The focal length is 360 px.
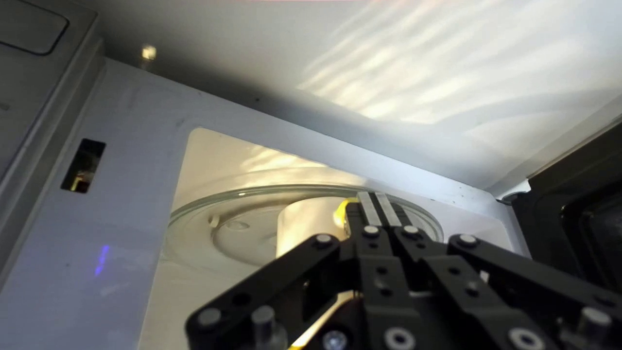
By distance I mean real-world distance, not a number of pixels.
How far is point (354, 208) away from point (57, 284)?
12.1 centimetres

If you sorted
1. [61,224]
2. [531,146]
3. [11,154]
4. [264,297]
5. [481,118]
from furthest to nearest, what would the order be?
1. [531,146]
2. [481,118]
3. [61,224]
4. [11,154]
5. [264,297]

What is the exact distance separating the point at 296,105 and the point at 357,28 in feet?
0.23

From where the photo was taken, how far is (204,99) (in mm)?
209

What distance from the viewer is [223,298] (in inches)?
3.68

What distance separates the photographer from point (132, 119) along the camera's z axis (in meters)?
0.18

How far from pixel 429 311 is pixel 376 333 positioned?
0.02 m

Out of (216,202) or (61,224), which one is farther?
(216,202)

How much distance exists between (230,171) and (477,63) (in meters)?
0.17

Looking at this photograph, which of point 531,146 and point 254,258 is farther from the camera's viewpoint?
point 254,258

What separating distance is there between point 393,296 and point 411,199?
19.0 cm

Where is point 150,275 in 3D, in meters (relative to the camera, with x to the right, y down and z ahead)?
(-0.068, 0.041, 0.150)

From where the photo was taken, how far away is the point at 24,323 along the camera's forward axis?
0.396 feet

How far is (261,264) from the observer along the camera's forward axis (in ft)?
1.26

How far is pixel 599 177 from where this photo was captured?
0.833 ft

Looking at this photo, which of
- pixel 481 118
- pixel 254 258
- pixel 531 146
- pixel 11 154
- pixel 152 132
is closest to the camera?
pixel 11 154

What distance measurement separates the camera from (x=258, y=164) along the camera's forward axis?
0.23m

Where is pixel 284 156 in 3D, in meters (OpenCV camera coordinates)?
(-0.017, -0.013, 0.225)

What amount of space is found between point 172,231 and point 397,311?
25.7 centimetres

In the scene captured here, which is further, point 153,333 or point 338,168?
point 153,333

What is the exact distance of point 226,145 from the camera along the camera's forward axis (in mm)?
214

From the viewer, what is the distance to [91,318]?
131 mm

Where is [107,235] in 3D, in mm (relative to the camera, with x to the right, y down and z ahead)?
(-85, 24, 148)
